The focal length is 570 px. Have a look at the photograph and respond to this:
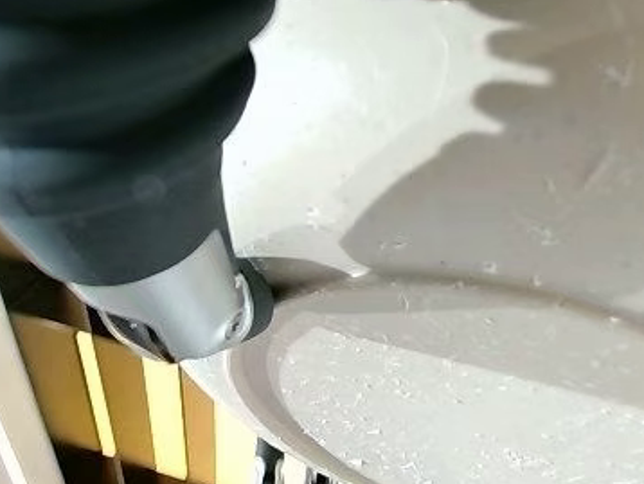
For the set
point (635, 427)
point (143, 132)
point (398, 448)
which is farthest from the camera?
point (398, 448)

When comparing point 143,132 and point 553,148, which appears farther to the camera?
point 553,148

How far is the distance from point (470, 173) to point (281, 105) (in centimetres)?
3.4

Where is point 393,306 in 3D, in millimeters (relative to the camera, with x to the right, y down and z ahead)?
(13, 12, 107)

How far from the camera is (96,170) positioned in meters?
0.06

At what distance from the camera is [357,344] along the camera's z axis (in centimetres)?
12.8

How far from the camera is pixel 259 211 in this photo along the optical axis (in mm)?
106

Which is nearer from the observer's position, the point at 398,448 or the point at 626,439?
the point at 626,439

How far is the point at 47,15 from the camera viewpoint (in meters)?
0.05

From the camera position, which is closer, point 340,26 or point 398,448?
point 340,26

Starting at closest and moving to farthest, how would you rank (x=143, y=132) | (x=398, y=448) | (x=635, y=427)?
1. (x=143, y=132)
2. (x=635, y=427)
3. (x=398, y=448)

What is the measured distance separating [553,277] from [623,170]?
1.9 centimetres

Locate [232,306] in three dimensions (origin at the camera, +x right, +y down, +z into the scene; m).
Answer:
(-0.016, 0.012, 0.101)

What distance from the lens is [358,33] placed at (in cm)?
9.3

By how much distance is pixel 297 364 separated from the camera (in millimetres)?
144

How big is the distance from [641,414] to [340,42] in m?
0.09

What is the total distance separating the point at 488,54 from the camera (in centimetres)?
8.7

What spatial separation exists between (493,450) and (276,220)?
3.83 inches

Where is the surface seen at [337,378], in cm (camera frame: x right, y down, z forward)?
(0.4, 3.5, 14.6)

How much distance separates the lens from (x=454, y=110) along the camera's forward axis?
3.54 inches

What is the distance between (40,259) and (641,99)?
86mm

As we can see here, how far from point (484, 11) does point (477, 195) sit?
0.089 feet

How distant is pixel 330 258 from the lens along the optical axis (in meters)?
0.10
